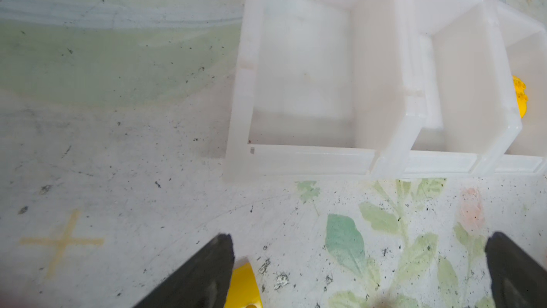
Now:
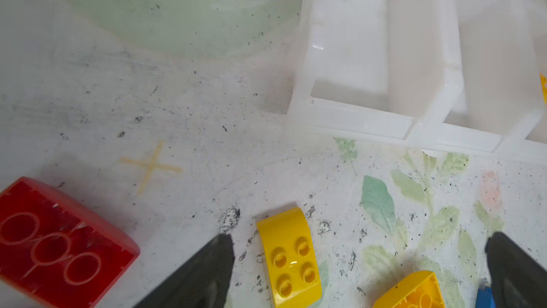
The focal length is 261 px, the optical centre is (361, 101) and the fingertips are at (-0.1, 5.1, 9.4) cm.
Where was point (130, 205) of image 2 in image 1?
[35, 294]
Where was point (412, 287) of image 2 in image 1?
out of view
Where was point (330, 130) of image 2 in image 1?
[278, 176]
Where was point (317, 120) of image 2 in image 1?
[262, 167]
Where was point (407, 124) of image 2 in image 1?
[369, 158]
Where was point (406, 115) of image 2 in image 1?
[367, 148]
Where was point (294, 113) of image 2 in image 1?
[234, 163]
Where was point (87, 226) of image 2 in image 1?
out of view
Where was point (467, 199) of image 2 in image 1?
[446, 222]
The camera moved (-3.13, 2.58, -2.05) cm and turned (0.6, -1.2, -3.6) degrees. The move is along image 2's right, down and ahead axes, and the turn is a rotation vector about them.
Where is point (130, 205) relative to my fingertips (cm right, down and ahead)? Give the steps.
Same point in image 1: (35, 294)
Lens distortion: small
Corrected for the turn = (35, 294) rotated by (-0.6, 1.2, 3.6) degrees = (35, 273)
Shift in x = 35 - 130 = -95 px
Pixels from centre = 35 - 361 = -326 px
Depth = (focal length × move right - pixels from centre × move ahead) / shift = (261 × (-3.13) - (-326) × (-2.05)) / (-95) = (-816.93 - 668.3) / (-95) = -1485.23 / (-95) = 15.6 cm
Right of the camera ≈ -13.8 cm
Down from the camera ≈ 5.8 cm
Offset = (right, down, depth) - fingertips = (-13.8, 5.8, 15.6) - (-0.1, 5.1, 9.4) = (-13.7, 0.7, 6.2) cm
Would closing now pinch that exact spot? no
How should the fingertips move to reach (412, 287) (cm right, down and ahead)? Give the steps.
Same point in image 1: out of view, so can't triangulate
Estimated depth ≈ 21.2 cm
Right of the camera ≈ 4.2 cm
Down from the camera ≈ 14.2 cm
Offset = (right, down, depth) - fingertips = (4.2, 14.2, 21.2) - (-0.1, 5.1, 9.4) = (4.3, 9.1, 11.8) cm
Would closing now pinch that exact spot? no
